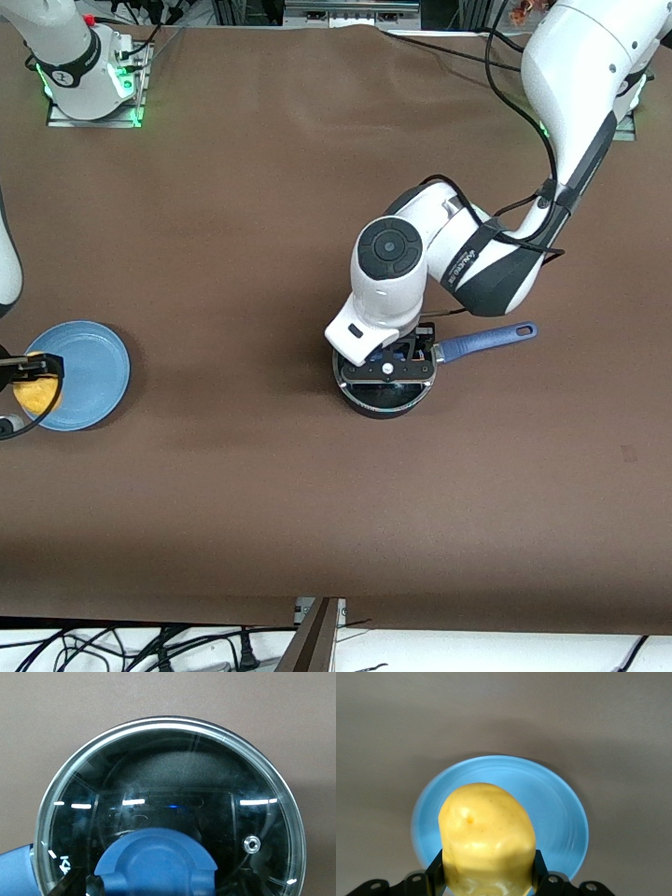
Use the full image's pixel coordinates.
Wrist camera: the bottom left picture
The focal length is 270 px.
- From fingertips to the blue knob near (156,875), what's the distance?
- About 0.038m from the blue knob near (156,875).
